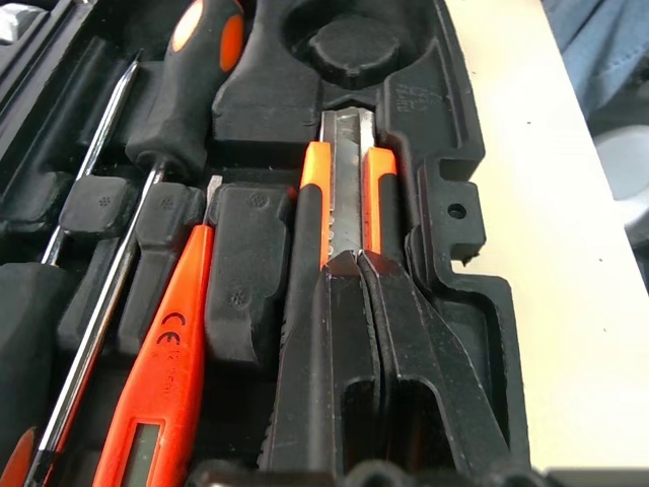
**From where this photo was taken, how far away is the slim orange screwdriver seen at x=161, y=375? Say it as you would aloud.**
nine centimetres

**From where this photo was taken, how far away is the spot at pixel x=132, y=303? Say it as you would aloud.**
ten centimetres

**Could you check if the spot at pixel x=189, y=372 is closer to the camera than 5 centimetres? Return a boolean.**
false

**Is the utility knife seen at x=345, y=193 less than 7 centimetres from the camera? Return a boolean.**
false

**I want to know how far the spot at pixel x=404, y=444 is from the camera. Say it as you would aloud.**
six centimetres

**what is distance of the spot at pixel x=534, y=133 to the camera
Say it as you would aloud.**
sixteen centimetres

**distance the utility knife seen at x=345, y=193 and the slim orange screwdriver seen at x=161, y=375
Say it as you would aloud.**
seven centimetres

